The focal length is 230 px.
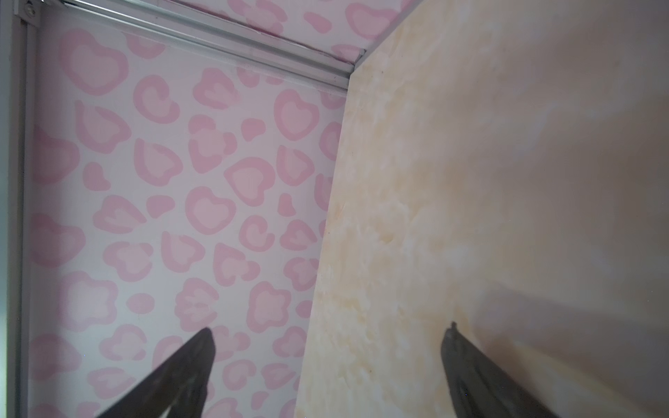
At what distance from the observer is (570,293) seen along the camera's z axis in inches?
2.80

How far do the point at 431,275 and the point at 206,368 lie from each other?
0.363ft

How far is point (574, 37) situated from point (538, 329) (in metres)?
0.092

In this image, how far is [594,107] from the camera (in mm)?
71

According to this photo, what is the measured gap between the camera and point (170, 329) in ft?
1.237

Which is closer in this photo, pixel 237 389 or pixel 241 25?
pixel 241 25

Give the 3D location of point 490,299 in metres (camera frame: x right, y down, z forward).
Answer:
(0.066, 0.034, 0.094)

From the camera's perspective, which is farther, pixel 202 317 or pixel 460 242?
pixel 202 317

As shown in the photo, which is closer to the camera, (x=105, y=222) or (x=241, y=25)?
(x=241, y=25)

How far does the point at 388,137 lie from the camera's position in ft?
0.621

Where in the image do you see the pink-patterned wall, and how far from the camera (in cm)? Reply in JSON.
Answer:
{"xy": [163, 181], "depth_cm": 34.3}

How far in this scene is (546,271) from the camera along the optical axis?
0.254 feet

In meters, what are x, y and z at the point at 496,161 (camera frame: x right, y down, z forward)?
(0.072, -0.019, 0.099)

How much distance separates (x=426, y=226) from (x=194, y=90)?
14.09 inches

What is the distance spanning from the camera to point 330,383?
0.238 meters

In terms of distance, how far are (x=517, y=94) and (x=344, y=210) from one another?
0.184m

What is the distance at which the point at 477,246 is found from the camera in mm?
102

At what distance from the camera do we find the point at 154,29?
0.296 metres
